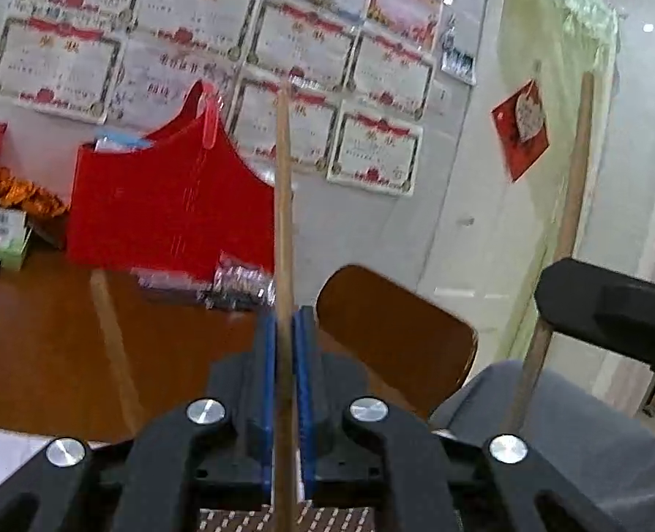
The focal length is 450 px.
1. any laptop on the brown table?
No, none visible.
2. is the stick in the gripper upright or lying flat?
The stick is being held upright between the jaws.
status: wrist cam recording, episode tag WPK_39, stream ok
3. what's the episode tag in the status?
The episode tag is WPK_39.
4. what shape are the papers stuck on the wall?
Rectangular
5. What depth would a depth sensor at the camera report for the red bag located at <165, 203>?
The red bag located at <165, 203> appears at a camera distance of 29.4 inches.
